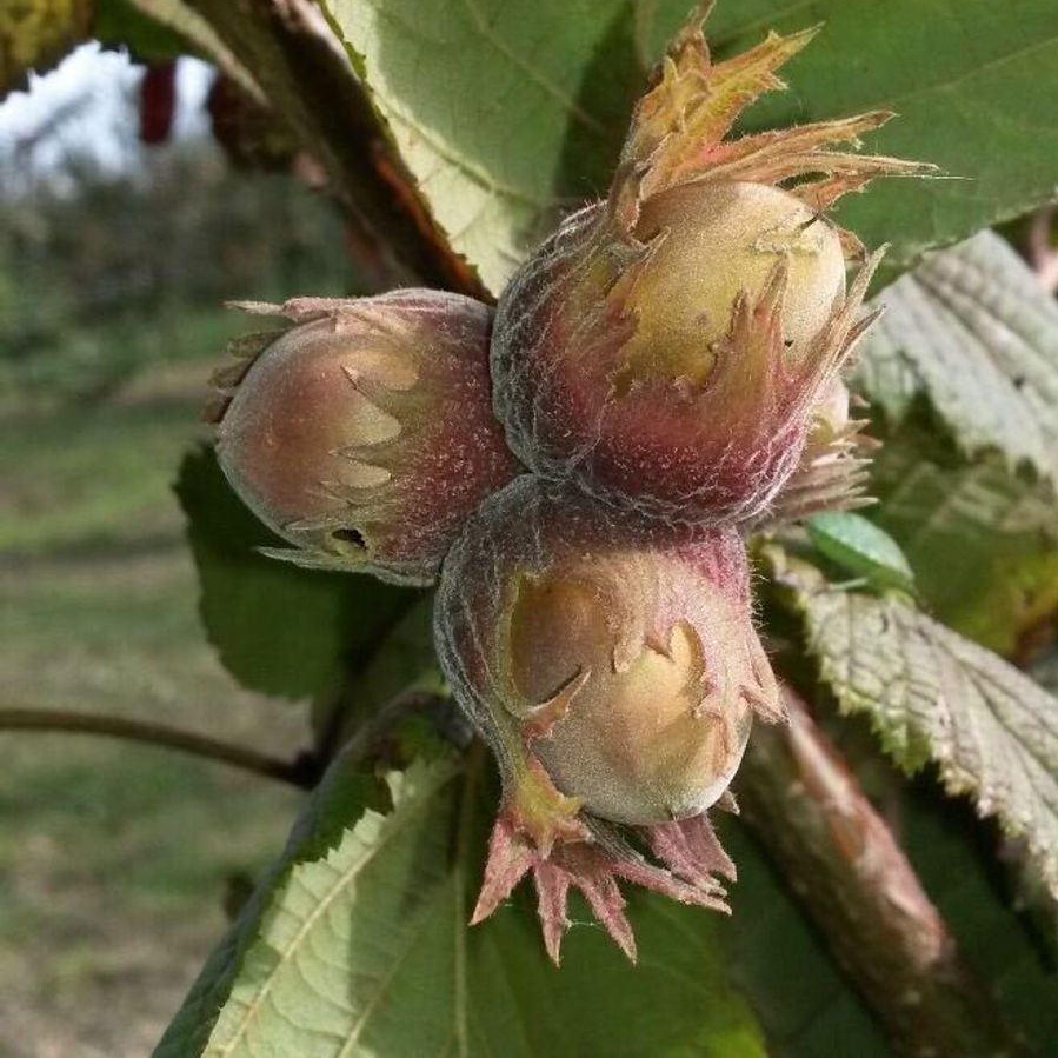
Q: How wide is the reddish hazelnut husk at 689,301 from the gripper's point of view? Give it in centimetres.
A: 2.0 cm
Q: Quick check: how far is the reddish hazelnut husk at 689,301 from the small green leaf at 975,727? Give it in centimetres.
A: 7.7 cm
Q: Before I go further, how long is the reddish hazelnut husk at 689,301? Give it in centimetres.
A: 3.2 cm
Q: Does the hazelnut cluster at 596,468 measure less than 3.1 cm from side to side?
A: nope
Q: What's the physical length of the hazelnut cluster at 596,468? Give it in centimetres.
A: 6.2 cm
